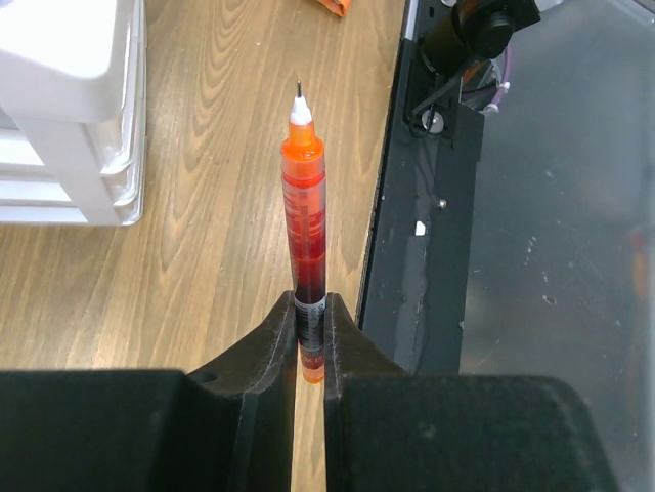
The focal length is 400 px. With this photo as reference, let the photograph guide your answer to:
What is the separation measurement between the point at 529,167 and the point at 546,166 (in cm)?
3.2

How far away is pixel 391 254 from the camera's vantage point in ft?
1.410

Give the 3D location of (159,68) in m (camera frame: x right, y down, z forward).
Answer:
(-0.156, -0.166, 0.361)

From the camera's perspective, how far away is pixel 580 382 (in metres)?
0.511

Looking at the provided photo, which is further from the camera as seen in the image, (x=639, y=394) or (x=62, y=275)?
(x=639, y=394)

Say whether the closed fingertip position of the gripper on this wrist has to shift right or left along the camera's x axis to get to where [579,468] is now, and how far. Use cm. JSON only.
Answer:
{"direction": "right", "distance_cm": 2.5}

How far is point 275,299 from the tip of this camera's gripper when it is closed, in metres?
0.230

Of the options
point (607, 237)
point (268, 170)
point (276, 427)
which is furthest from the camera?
point (607, 237)

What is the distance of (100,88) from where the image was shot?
0.449 ft

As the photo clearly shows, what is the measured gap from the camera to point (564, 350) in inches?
20.00

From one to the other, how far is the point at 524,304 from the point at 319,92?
349 millimetres

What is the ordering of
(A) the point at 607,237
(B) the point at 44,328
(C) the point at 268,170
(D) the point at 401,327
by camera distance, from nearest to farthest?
(B) the point at 44,328 → (C) the point at 268,170 → (D) the point at 401,327 → (A) the point at 607,237

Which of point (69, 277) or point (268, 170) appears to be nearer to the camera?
point (69, 277)

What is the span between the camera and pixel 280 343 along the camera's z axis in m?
0.095

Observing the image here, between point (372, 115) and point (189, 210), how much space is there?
22.5cm

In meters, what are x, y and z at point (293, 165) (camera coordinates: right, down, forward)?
(-0.008, -0.018, 0.084)

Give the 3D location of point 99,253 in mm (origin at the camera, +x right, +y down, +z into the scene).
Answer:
(-187, 2, 322)

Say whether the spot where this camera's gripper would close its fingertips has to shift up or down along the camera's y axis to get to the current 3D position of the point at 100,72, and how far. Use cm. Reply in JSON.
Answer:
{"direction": "up", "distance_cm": 7.8}

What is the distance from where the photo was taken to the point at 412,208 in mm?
449

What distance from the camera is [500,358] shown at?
46.6 cm

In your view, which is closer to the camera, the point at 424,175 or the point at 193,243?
the point at 193,243

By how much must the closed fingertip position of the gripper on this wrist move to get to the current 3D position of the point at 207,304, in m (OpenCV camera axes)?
(-0.101, 0.028, 0.200)

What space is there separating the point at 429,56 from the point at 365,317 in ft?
1.007

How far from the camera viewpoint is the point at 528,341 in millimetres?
486

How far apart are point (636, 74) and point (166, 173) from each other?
0.756m

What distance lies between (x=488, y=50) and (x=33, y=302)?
0.463 meters

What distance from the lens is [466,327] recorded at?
0.453m
